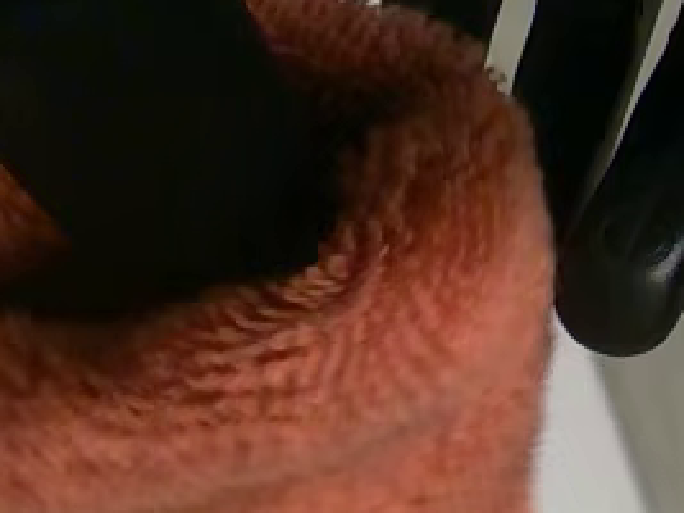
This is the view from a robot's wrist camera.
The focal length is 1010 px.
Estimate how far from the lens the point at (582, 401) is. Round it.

62 centimetres.

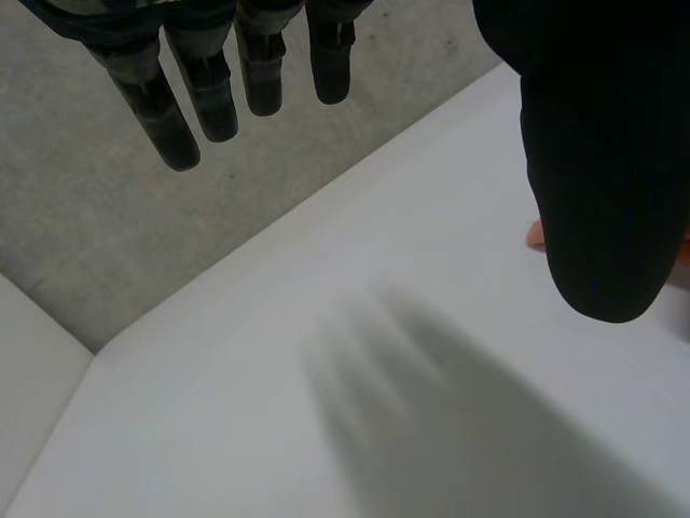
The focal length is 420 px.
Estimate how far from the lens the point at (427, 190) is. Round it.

47 centimetres.

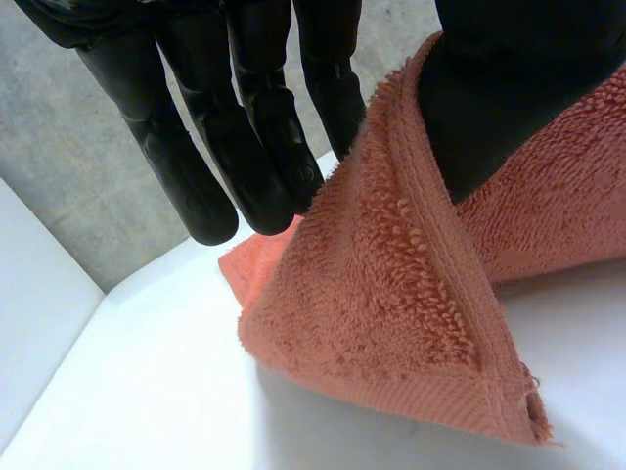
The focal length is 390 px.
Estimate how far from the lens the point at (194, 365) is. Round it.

28 centimetres.

